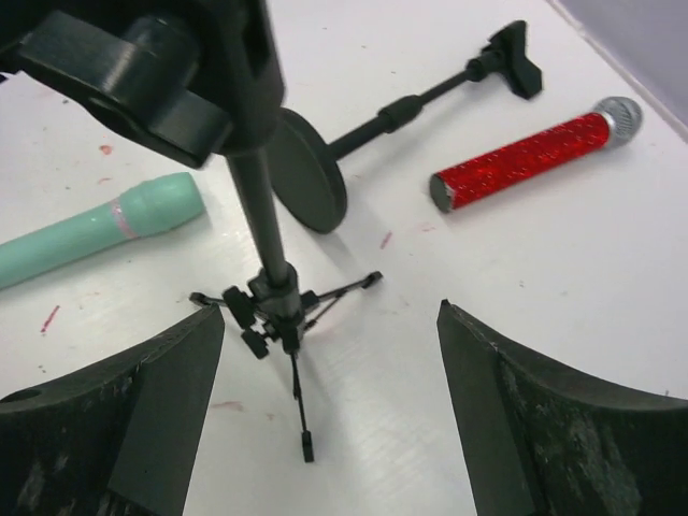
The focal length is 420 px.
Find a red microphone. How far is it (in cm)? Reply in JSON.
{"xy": [613, 124], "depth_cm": 40.7}
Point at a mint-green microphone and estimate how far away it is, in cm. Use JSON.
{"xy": [163, 203], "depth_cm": 34.7}
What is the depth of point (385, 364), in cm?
35.3
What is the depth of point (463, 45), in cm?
48.6
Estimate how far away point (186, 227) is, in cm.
38.3
